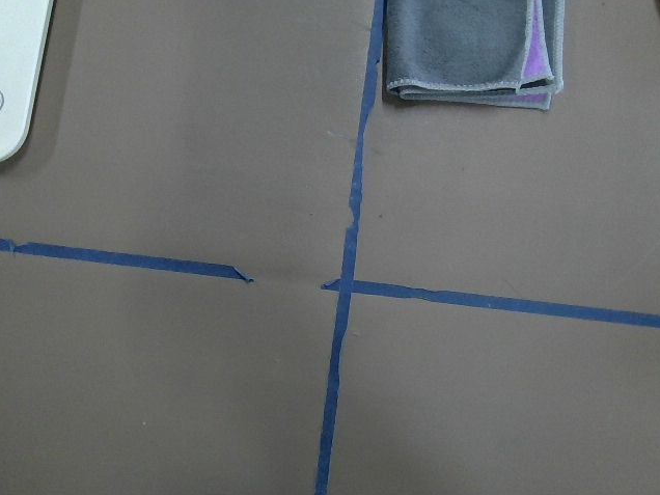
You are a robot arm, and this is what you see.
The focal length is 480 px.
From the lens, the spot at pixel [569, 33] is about 37.7 centimetres away.
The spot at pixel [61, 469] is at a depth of 38.2 centimetres.
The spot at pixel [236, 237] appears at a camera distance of 38.2 centimetres.
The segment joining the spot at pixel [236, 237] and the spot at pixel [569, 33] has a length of 30.9 centimetres.
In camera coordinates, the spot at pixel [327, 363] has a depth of 37.8 centimetres.
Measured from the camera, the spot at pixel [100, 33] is 38.7 centimetres away.
